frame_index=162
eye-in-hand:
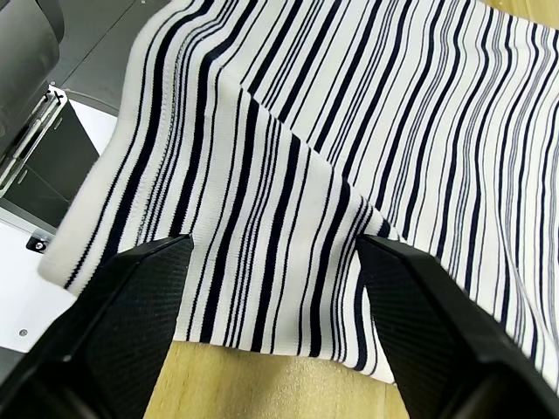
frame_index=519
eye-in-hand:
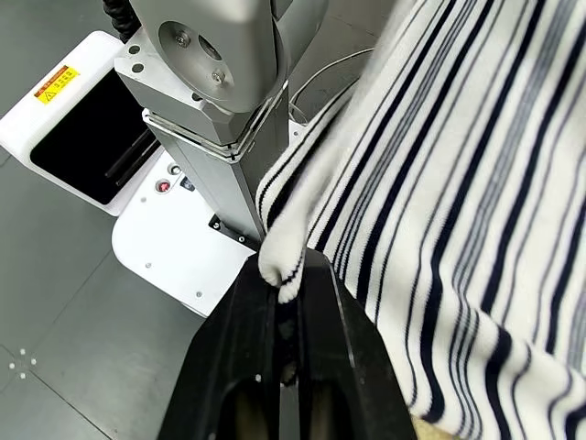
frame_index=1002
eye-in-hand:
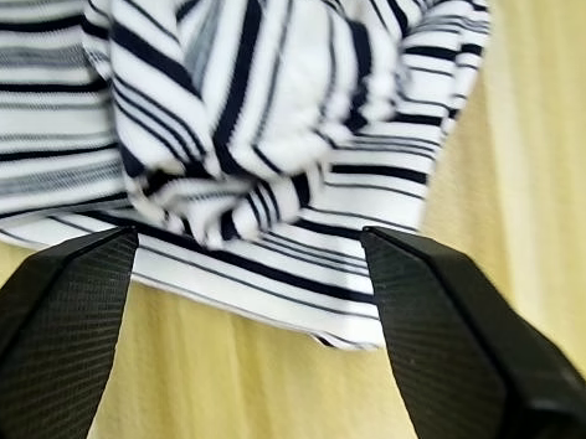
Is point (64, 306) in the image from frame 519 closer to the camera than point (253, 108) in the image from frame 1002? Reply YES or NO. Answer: NO
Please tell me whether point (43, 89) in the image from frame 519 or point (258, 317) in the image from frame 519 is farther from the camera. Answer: point (43, 89) in the image from frame 519
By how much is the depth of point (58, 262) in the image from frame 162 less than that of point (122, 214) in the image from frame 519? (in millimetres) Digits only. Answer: 556
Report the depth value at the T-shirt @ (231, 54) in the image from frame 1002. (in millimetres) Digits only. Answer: 106
